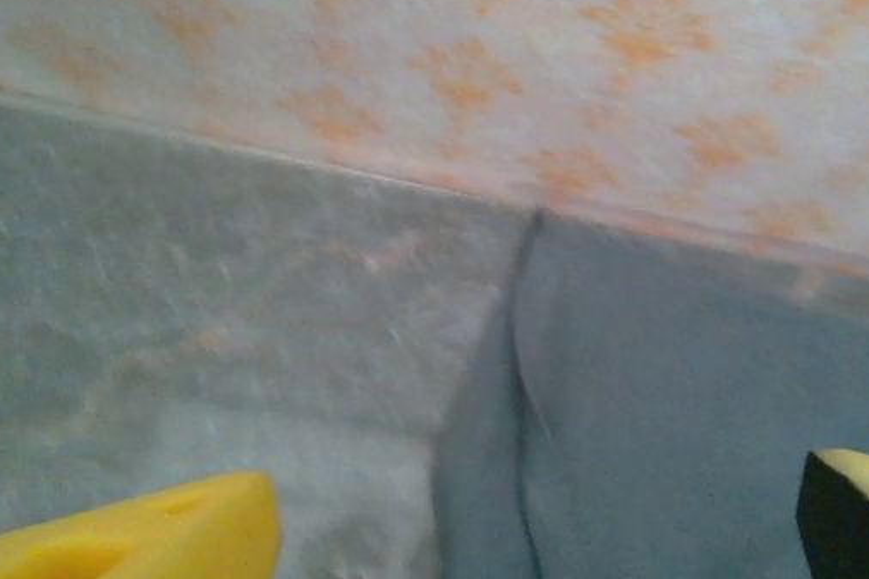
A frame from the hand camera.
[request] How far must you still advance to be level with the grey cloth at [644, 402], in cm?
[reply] 24.2
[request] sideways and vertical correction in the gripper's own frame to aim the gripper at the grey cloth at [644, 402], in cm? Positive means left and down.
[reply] [-6.3, 18.5]
